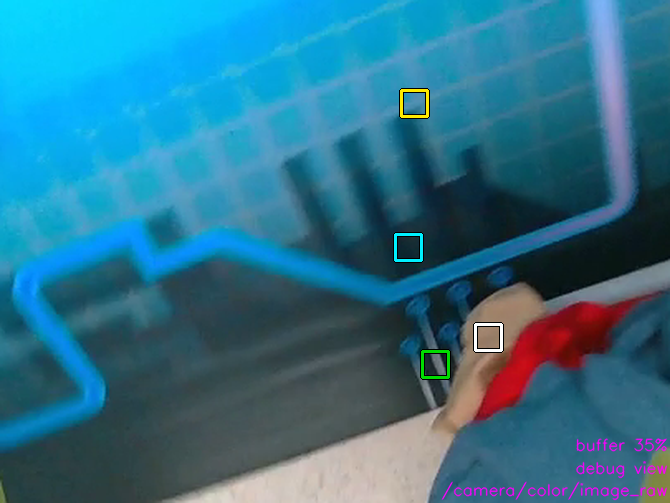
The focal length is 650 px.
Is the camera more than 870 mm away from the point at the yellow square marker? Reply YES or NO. NO.
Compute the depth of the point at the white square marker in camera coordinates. 469 mm.
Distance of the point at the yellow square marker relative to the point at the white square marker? 174 mm.
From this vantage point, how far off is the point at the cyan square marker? 519 mm.
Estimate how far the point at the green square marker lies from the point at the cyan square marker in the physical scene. 130 mm.
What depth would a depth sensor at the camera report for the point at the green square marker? 589 mm.
